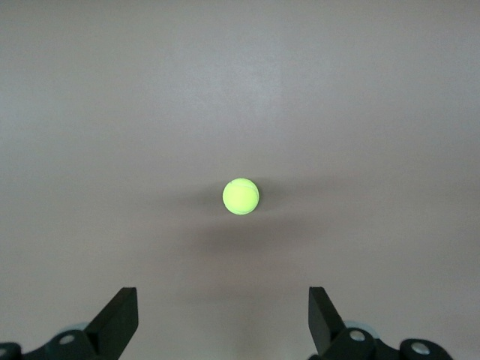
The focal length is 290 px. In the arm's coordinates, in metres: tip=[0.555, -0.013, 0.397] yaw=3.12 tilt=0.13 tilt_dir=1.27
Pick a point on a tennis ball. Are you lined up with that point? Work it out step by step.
Tennis ball: at (241, 197)
Where the gripper would land: (244, 171)
Error right in the image: about -0.001 m
Error up in the image: about -0.029 m
Image right, in the arm's axes = (cos(yaw), sin(yaw)) = (cos(3.12), sin(3.12)) = (-1.000, 0.022)
Image up, in the arm's axes = (-sin(yaw), cos(yaw)) = (-0.022, -1.000)
Move = error right * image right + error up * image up = -0.001 * (-1.000, 0.022) + (-0.029) * (-0.022, -1.000) = (0.002, 0.029) m
Target = tip + move = (0.555, -0.013) + (0.002, 0.029) = (0.557, 0.016) m
Distance to move = sqrt(0.002^2 + 0.029^2) = 0.029 m
Lined up (within 0.02 m)? 0.029 >= 0.02, so no
